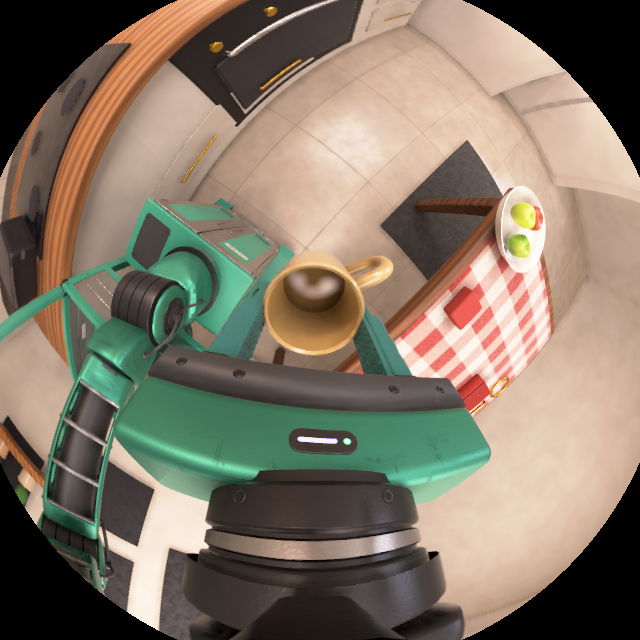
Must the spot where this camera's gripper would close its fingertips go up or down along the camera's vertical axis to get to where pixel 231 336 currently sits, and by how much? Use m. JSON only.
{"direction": "down", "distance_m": 0.029}

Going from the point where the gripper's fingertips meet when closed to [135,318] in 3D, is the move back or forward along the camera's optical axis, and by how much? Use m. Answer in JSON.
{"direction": "forward", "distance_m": 0.039}

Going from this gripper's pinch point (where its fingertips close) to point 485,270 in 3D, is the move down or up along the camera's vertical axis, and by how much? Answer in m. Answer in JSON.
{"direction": "up", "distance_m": 0.127}

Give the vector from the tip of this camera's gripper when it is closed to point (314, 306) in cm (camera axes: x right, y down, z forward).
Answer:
(0.3, 0.6, 2.0)

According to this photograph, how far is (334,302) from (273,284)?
9.6 centimetres

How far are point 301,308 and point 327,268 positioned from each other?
3.75 inches

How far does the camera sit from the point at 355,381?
0.254 ft

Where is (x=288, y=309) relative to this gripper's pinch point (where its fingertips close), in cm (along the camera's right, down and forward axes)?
(-2.3, 1.0, 0.2)

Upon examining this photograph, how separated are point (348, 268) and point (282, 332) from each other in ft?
0.281

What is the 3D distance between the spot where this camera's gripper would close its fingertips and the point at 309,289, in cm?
1.6

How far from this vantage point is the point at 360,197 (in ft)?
3.486

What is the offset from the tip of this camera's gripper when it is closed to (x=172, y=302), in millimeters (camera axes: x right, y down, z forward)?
(-239, -9, 87)

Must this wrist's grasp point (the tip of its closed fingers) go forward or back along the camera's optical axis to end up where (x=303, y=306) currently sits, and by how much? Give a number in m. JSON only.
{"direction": "forward", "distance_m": 0.020}

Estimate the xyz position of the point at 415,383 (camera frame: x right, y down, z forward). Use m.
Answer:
(0.041, 0.027, 0.081)

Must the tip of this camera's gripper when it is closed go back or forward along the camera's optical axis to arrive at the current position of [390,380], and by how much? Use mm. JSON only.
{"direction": "back", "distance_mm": 126}

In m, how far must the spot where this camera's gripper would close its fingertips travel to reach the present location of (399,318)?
0.435

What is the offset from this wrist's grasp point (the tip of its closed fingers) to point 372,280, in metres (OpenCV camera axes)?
(0.047, -0.009, -0.056)

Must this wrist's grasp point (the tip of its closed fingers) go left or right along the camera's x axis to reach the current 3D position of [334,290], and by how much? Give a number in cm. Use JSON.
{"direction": "right", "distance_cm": 2.4}

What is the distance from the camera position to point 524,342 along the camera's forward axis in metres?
0.628

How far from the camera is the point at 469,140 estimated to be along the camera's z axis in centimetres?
81.6
